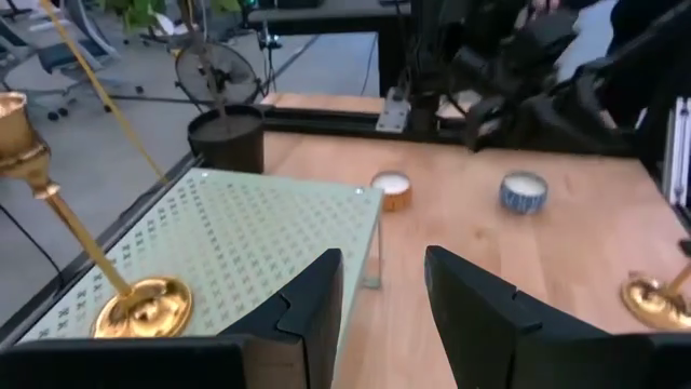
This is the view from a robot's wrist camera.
**So is the spot at column 476, row 69 further from the camera than 20 cm, would you say? (yes/no)**
Yes

**So is the spot at column 469, row 235 further from the camera than 20 cm, would you say? (yes/no)**
Yes

**So is the spot at column 316, row 262 further from the camera than 4 cm, would you say? (yes/no)**
Yes

